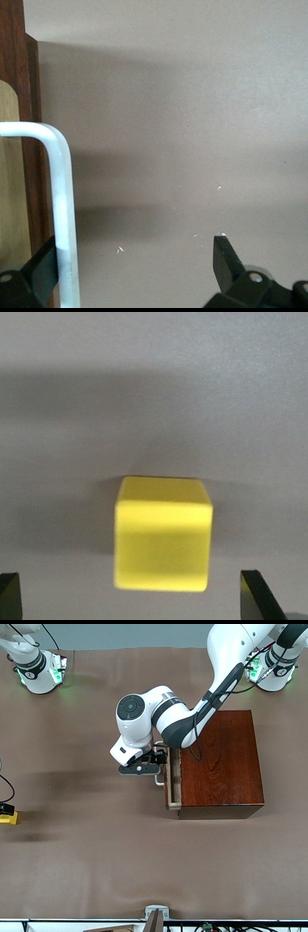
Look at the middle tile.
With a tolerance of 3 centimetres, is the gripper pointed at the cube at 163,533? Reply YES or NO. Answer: YES
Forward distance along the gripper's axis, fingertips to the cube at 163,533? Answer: about 0.029 metres
